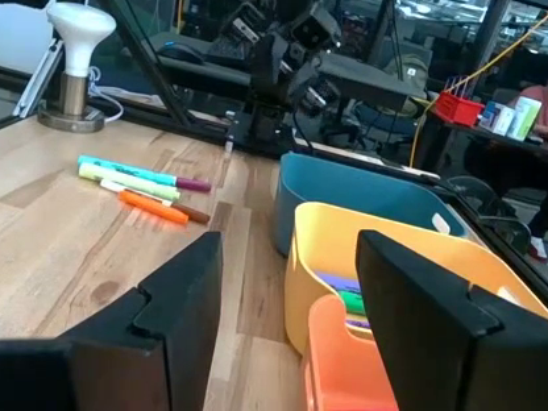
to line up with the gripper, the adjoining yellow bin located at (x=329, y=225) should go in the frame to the left.
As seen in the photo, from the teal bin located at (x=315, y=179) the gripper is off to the left.
